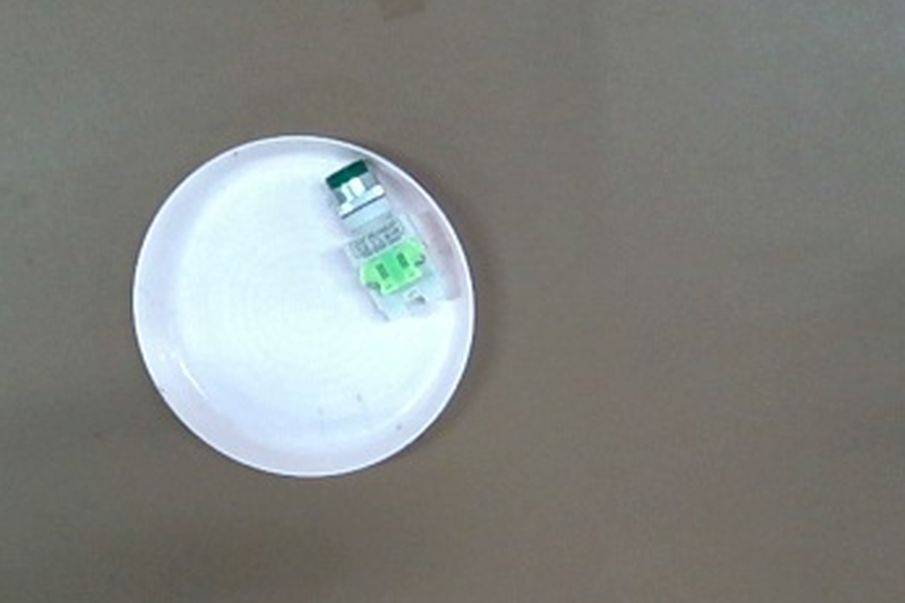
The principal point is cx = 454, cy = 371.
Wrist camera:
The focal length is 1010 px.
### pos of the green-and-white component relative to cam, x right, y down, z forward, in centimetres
(-4.0, -6.6, 52.5)

